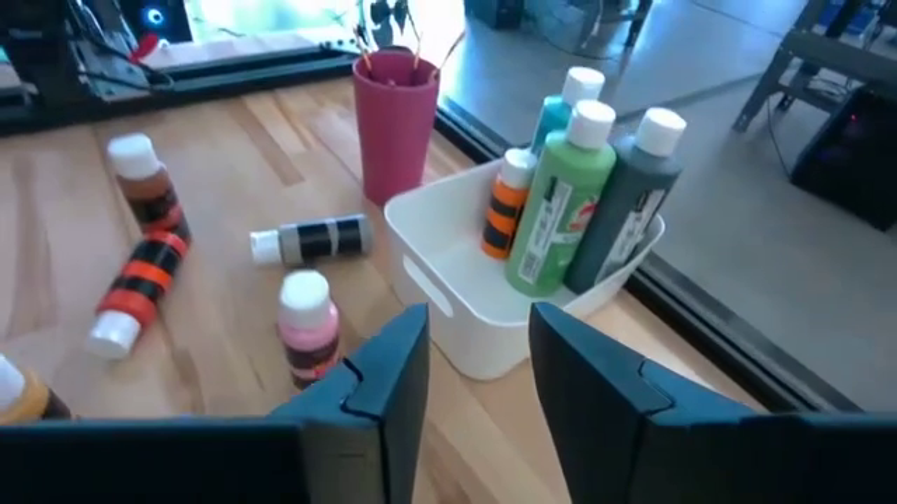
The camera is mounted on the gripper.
The pink bottle at (310, 315) lands on which side, right or left, if the image is flipped side-to-side?

right

If the green bottle at (578, 160) were turned to face the pink bottle at (310, 315), would it be facing to the left or right in the photo?

left

